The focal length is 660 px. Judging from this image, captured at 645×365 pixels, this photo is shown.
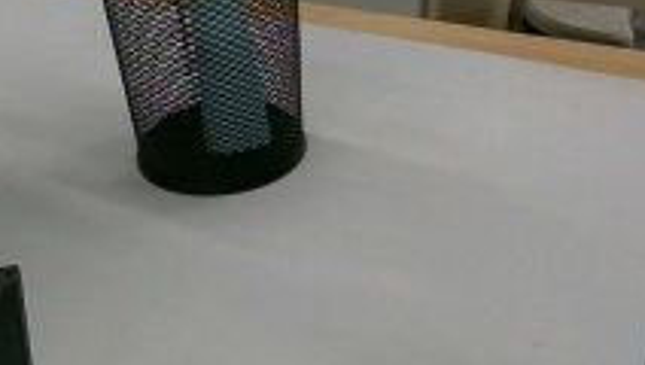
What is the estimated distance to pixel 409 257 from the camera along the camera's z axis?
0.834 feet

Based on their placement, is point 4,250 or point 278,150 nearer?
point 4,250

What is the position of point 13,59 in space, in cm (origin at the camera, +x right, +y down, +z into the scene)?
(-21.0, -8.4, 44.4)

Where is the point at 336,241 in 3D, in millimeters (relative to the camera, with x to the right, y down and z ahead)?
(5, 24, 263)

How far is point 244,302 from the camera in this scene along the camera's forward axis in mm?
234

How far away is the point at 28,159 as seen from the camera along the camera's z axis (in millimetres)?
328

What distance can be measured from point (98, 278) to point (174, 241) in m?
0.03

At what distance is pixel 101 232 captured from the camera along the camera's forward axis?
272 mm

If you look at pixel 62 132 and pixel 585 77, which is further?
pixel 585 77

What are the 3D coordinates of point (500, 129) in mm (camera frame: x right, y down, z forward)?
(87, -25, 338)

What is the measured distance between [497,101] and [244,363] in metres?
0.22

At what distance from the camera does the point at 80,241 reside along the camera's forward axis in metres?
0.27

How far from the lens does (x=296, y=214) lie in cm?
28.0

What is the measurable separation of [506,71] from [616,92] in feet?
0.20

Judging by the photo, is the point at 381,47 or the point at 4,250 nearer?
the point at 4,250

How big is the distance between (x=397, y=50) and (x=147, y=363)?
28.1 cm

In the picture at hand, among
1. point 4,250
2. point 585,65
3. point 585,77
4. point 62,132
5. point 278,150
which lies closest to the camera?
point 4,250

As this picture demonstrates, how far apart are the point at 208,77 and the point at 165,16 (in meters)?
0.03

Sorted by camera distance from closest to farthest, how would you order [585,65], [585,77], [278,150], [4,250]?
[4,250], [278,150], [585,77], [585,65]

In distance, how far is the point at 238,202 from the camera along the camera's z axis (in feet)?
0.95

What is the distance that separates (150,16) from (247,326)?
12.3cm

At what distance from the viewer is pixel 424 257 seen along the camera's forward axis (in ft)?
0.83

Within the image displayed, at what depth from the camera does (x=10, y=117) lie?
0.37m
